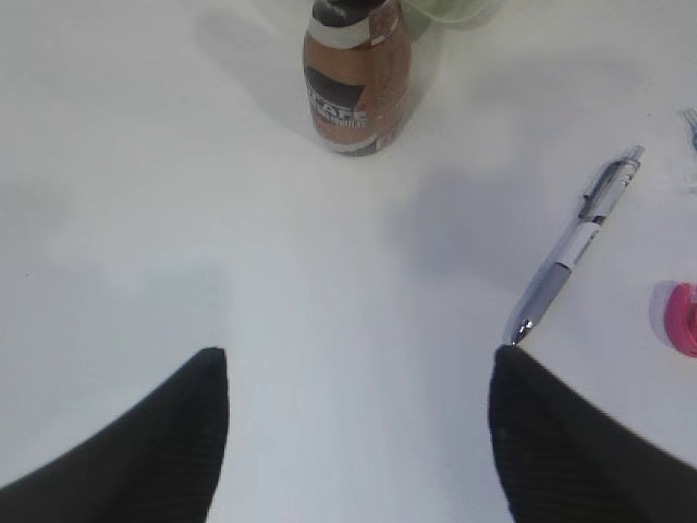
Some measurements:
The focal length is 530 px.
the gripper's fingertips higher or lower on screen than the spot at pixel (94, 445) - higher
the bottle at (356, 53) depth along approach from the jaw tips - 16.1 cm
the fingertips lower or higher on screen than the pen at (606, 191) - lower
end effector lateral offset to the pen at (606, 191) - 15.4 cm to the right
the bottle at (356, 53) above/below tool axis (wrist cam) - 6.6 cm up
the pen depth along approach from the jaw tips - 22.0 cm
